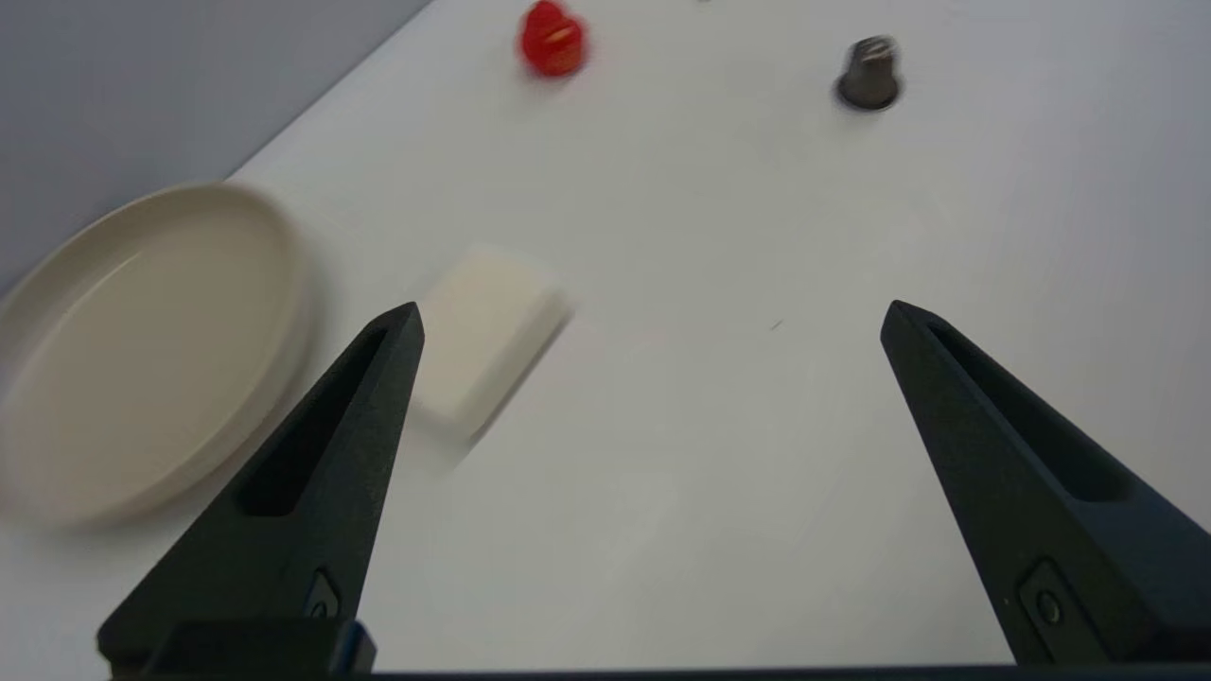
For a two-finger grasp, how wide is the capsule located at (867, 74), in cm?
Roughly 3.0 centimeters

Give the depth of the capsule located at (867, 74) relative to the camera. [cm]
Roughly 31.9 centimeters

